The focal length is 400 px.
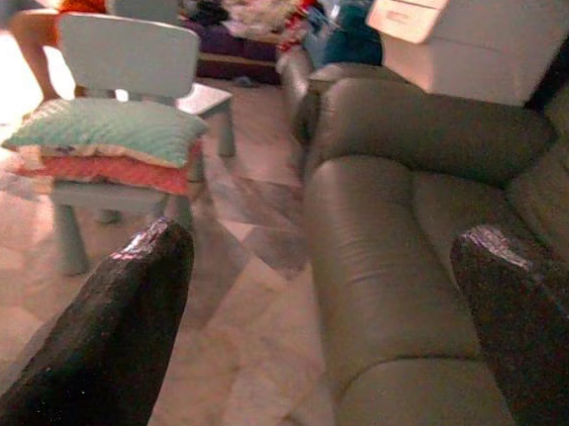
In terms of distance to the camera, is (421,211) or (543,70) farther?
(543,70)

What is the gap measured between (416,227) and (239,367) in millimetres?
555

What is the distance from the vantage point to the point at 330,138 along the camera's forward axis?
3.241 ft

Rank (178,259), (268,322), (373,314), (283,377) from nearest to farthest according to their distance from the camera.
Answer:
(178,259), (373,314), (283,377), (268,322)

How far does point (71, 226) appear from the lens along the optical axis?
3.707 ft

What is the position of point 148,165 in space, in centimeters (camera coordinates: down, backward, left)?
(-11.9, -102.1, 34.0)

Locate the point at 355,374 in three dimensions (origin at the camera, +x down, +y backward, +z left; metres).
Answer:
(0.245, -0.616, -0.108)

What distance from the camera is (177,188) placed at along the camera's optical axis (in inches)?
41.16

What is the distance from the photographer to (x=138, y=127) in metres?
0.997

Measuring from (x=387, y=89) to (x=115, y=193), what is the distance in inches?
29.66

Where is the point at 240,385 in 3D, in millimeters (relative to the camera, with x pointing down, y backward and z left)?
(418, -983, 105)

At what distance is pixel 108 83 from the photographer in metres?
1.154

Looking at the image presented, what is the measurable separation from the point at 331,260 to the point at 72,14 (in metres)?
0.930

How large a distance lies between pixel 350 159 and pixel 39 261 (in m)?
0.978

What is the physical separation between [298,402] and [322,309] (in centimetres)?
30.4

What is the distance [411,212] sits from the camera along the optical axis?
88.7 centimetres

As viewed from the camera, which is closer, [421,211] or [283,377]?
[421,211]

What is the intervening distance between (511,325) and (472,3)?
1.051 m

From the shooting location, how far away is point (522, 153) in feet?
3.279

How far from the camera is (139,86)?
1157 millimetres

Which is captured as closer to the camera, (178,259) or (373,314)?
(178,259)

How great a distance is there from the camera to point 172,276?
0.285ft

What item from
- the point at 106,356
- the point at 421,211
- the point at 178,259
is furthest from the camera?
the point at 421,211
